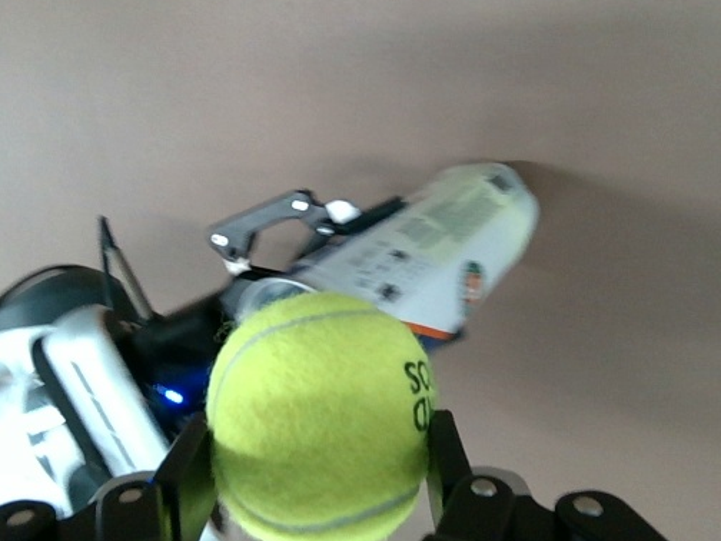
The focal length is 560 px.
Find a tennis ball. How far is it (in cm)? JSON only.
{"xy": [321, 401], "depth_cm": 12.4}
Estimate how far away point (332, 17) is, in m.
0.417
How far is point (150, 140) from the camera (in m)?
0.607
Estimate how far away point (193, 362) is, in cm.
27.3
